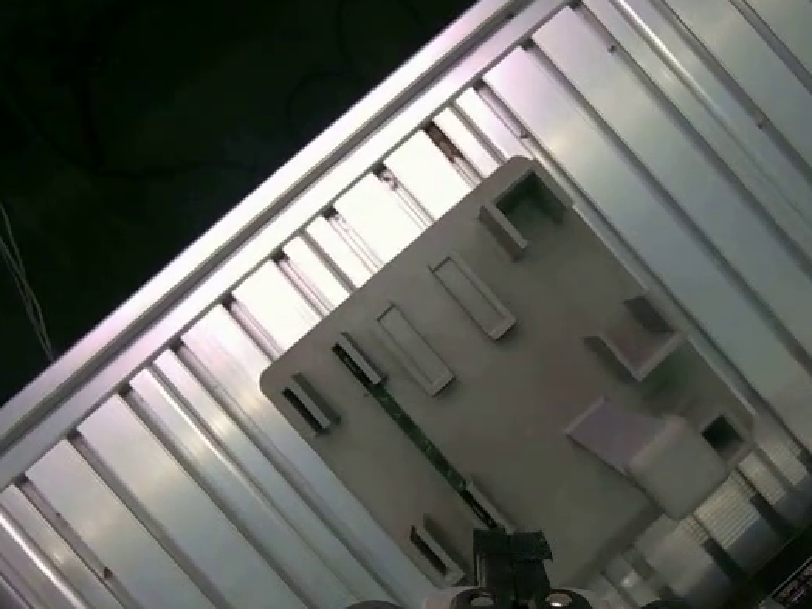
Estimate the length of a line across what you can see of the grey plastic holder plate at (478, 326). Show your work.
Physical span ≈ 21.7 cm
Edge pixels: (389, 264), (629, 543)
Span in the image = √((629 - 389)² + (543 - 264)²) = 368 px
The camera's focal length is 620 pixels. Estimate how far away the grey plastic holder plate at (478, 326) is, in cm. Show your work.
Depth = focal length × physical span / span in the image = 620 × 21.7 / 368 = 36.6 cm
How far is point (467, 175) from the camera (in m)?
0.375
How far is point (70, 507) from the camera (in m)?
0.356
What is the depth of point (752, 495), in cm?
37.0
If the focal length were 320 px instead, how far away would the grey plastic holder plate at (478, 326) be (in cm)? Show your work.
Depth = focal length × physical span / span in the image = 320 × 21.7 / 368 = 18.9 cm
